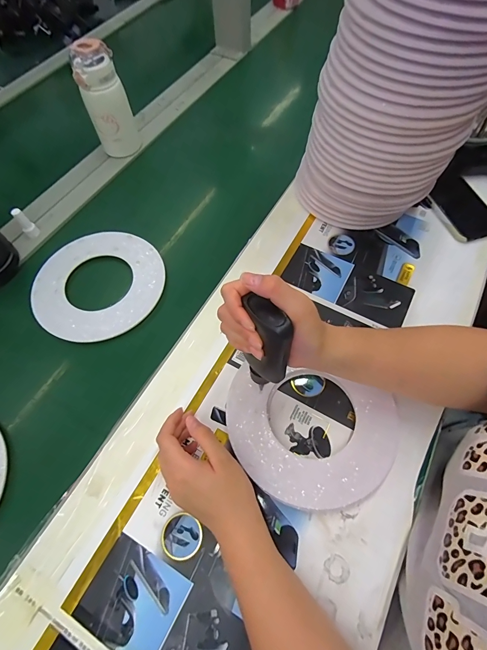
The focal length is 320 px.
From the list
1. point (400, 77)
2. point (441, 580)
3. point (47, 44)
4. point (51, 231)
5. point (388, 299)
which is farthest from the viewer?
point (47, 44)

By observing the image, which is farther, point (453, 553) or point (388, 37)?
point (388, 37)

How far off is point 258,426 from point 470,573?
0.694ft

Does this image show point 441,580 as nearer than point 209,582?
Yes

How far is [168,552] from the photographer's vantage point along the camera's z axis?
1.101 feet

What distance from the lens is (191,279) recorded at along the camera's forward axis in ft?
1.844

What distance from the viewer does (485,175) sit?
1.840ft

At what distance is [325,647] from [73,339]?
16.87 inches

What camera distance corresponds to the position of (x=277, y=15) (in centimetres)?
87.1

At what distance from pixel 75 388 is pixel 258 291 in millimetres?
331

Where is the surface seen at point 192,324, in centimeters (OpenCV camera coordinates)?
(-7.2, -0.1, 45.5)

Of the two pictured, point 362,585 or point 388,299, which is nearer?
point 362,585

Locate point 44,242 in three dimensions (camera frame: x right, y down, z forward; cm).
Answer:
(-33.7, -14.0, 54.9)

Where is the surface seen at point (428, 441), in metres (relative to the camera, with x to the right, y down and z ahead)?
(0.216, 0.136, 0.378)

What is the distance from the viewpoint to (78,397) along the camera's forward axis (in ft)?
1.464

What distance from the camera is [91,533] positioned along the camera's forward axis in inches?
13.52

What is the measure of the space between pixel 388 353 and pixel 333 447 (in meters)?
0.137

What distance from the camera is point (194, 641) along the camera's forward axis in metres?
0.305

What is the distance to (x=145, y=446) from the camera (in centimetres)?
38.7

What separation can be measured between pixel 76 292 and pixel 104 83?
1.125ft

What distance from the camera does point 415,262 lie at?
0.491m

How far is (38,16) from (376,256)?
1.065 m

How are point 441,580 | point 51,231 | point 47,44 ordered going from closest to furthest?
point 441,580
point 51,231
point 47,44
